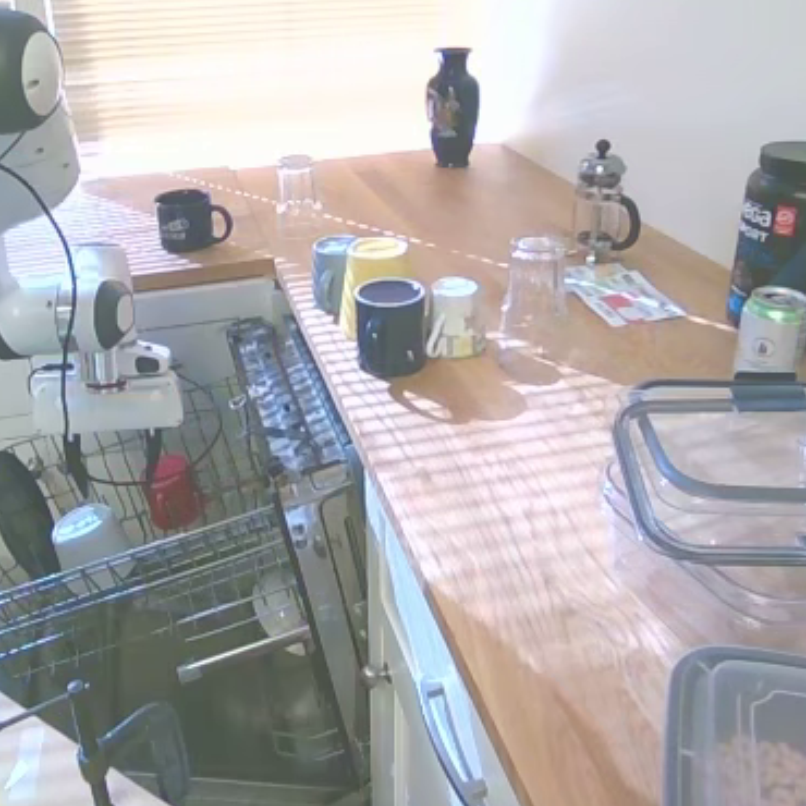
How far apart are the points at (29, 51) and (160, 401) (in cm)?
58.2
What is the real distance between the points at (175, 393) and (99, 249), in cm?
21.8
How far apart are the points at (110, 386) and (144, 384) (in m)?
0.046
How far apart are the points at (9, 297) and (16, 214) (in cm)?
16.4
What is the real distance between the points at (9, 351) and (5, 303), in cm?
6.2
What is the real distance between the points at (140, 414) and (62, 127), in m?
0.452
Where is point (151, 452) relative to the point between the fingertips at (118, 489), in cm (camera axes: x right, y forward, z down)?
4.9, -1.7, -5.5
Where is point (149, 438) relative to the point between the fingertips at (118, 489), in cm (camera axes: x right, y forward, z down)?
4.6, -2.1, -7.4
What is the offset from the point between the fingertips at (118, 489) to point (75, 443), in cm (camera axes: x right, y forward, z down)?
-5.3, -2.7, -6.9
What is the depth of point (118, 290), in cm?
104.0
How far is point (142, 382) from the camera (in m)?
1.133
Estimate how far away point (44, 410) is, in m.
1.140
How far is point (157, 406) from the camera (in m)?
1.151
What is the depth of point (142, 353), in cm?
112.8
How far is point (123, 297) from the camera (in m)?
1.048
